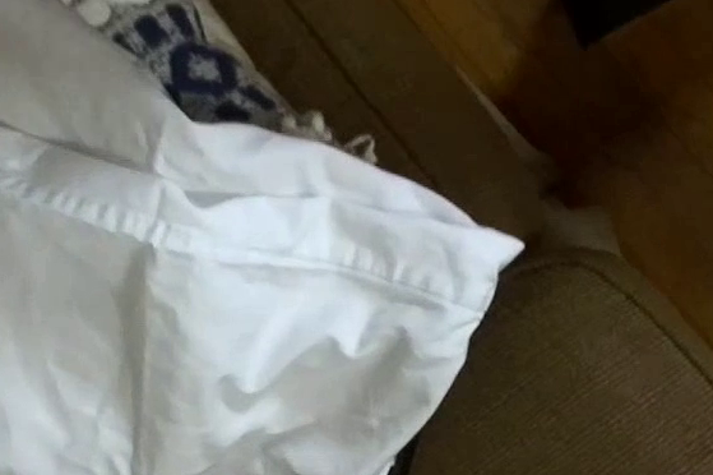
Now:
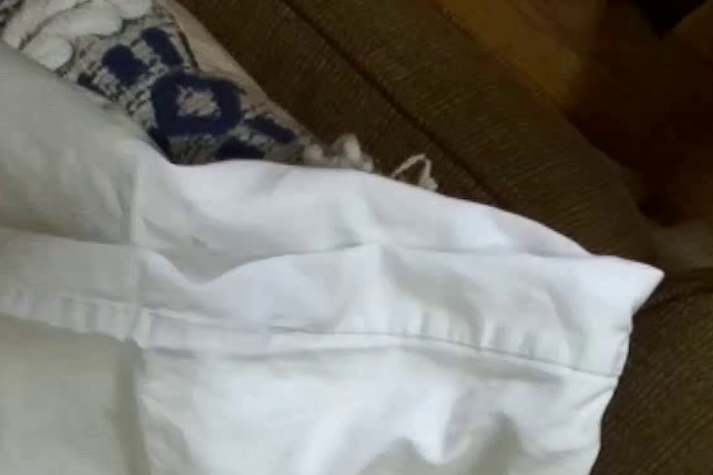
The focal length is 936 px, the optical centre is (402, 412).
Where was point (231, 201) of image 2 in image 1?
[230, 152]
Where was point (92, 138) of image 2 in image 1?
[131, 90]
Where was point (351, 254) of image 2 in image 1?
[310, 202]
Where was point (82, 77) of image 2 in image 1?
[117, 35]
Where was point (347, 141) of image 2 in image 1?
[315, 115]
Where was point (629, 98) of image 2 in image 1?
[554, 93]
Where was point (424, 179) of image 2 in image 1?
[368, 153]
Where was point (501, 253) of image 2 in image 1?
[415, 216]
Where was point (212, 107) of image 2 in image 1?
[215, 74]
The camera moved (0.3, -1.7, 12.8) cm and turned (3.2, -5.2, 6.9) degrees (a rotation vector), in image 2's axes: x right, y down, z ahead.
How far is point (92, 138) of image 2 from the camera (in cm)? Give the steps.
Same point in image 1: (131, 90)
Lens distortion: small
Without the rotation = (131, 90) rotated by (-3.2, 5.2, -6.9) degrees = (192, 182)
Disparity in x = 192 - 92 = 100 px
Pixels from centre = 192 - 402 = -210 px
Depth = (focal length · move right - pixels from centre · move ahead) / disparity = (936 · 0.3 - (-210) · 12.8) / 100 = (280.8 - (-2688)) / 100 = 2968.8 / 100 = 29.7 cm
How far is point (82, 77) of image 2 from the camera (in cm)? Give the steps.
Same point in image 1: (117, 35)
Lens distortion: small
Without the rotation = (117, 35) rotated by (-3.2, 5.2, -6.9) degrees = (174, 133)
Disparity in x = 174 - 82 = 92 px
Pixels from centre = 174 - 402 = -228 px
Depth = (focal length · move right - pixels from centre · move ahead) / disparity = (936 · 0.3 - (-228) · 12.8) / 92 = (280.8 - (-2918.4)) / 92 = 3199.2 / 92 = 34.8 cm
